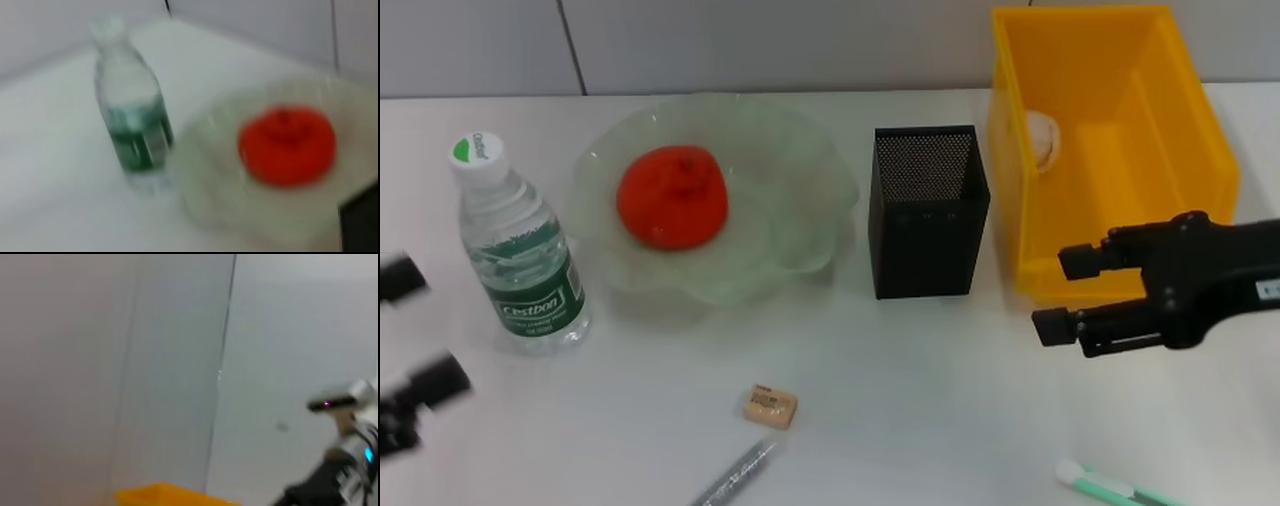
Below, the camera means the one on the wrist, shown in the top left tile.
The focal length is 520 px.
The span of the bottle at (132, 120) from edge to edge is 5.9 centimeters.
From one end to the other, the bottle at (132, 120) is roughly 14.8 centimeters.
The camera is separated from the bottle at (132, 120) by 47.5 centimeters.
